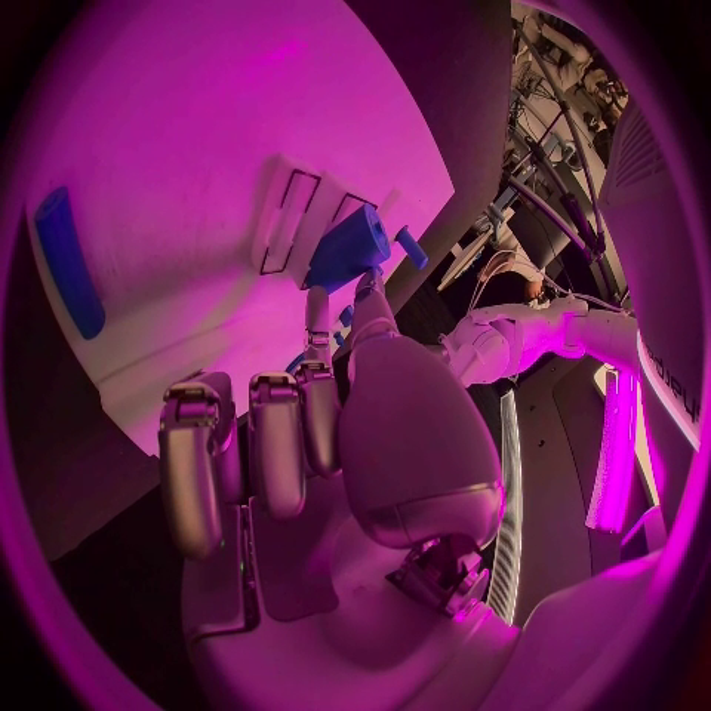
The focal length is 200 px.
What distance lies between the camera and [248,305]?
142 millimetres

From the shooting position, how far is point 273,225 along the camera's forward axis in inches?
3.70

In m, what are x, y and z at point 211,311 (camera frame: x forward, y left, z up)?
(0.116, 0.094, 0.024)

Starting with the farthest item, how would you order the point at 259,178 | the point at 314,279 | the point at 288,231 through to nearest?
the point at 314,279
the point at 288,231
the point at 259,178

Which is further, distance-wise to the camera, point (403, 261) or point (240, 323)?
point (403, 261)

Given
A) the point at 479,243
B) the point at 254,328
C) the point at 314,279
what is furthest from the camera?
the point at 479,243

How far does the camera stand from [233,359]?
0.18 meters

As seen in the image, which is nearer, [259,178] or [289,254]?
[259,178]

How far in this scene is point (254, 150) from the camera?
65 millimetres

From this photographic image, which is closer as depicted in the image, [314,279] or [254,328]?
[314,279]

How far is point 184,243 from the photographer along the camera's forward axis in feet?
0.23

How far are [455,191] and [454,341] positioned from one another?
0.678 feet

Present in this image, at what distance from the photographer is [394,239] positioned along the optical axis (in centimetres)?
22.4

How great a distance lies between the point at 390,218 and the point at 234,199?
15.5 centimetres

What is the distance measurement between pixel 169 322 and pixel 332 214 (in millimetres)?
113

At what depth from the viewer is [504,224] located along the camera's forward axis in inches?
38.21

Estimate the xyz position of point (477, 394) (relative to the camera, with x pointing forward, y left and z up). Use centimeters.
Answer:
(191.5, -140.0, -34.5)

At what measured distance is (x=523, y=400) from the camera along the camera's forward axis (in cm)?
197.9

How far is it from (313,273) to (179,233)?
0.283 feet

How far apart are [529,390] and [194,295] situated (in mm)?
3102

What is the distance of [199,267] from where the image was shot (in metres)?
0.09

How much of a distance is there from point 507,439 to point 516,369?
2.36 metres

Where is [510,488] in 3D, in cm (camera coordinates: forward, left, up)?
(146.0, -161.6, -107.0)
